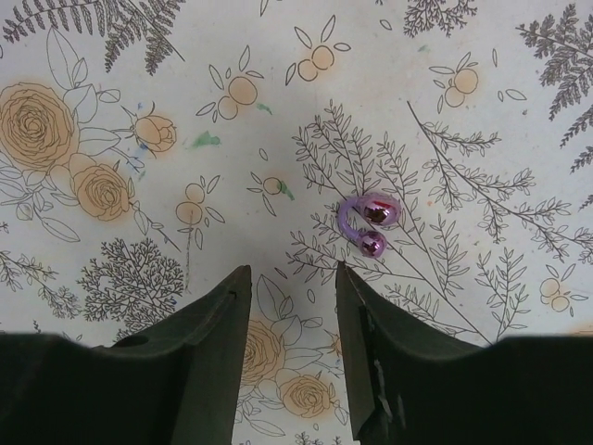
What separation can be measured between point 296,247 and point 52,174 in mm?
121

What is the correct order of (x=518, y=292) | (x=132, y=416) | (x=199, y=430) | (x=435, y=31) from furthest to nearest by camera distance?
(x=518, y=292), (x=435, y=31), (x=199, y=430), (x=132, y=416)

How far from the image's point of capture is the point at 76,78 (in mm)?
160

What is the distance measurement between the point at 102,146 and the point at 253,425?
0.17 meters

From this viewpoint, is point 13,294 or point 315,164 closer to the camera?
point 315,164

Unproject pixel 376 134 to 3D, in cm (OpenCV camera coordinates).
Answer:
(3.5, -4.0, 15.9)

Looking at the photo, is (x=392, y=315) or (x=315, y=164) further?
(x=315, y=164)

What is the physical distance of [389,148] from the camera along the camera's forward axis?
16.1cm

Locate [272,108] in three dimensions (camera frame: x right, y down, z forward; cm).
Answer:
(-1.0, -5.1, 15.9)

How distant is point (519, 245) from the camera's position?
16.8 centimetres

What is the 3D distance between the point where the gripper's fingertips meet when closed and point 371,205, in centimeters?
4.7

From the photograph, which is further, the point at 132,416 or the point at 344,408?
the point at 344,408

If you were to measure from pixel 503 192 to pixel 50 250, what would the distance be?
0.22 metres

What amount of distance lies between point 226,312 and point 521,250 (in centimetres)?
14.4

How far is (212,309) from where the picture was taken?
0.10m

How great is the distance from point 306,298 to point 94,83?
0.455 feet

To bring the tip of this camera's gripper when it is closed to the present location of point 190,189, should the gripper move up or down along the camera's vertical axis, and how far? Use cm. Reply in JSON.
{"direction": "up", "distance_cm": 3.6}

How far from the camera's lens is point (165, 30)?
0.502 ft

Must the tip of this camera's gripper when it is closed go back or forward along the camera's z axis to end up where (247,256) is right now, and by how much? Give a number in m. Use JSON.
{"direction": "forward", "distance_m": 0.027}

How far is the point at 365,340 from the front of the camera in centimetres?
8.7

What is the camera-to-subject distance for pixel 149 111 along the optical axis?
0.16 metres

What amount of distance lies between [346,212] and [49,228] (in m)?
0.15

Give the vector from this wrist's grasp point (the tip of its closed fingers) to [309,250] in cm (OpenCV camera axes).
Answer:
(0.8, -0.8, 2.5)

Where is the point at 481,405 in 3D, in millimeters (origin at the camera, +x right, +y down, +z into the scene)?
(20, 20, 40)

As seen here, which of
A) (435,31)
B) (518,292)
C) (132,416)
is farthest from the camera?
(518,292)

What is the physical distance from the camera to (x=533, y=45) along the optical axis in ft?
0.48

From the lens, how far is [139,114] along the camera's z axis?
16.2 centimetres
